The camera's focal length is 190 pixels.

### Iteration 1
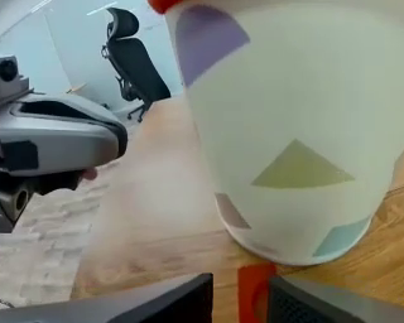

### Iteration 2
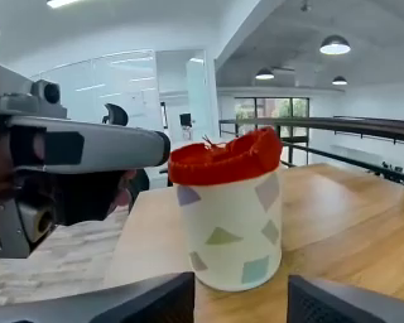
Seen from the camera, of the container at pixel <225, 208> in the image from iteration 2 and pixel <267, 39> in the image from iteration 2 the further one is pixel <267, 39> in the image from iteration 2.
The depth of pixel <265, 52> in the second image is 5421 mm.
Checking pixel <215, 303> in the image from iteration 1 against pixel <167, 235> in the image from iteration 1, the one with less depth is pixel <215, 303> in the image from iteration 1.
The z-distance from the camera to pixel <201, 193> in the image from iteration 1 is 246 mm.
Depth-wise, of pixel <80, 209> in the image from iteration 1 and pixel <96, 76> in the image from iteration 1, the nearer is pixel <80, 209> in the image from iteration 1.
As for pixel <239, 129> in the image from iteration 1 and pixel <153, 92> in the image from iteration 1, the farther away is pixel <153, 92> in the image from iteration 1.
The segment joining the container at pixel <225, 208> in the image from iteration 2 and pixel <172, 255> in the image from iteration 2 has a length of 230 mm.
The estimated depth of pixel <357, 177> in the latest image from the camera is 634 mm.
